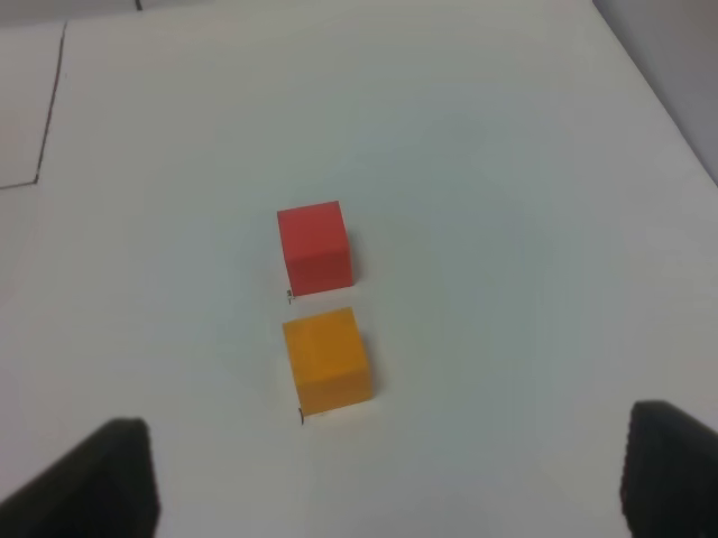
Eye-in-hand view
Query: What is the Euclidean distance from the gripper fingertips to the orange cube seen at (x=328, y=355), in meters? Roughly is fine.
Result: roughly 0.25 meters
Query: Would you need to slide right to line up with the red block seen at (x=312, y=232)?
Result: no
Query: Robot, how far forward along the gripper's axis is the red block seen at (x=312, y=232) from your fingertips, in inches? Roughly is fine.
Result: roughly 12 inches
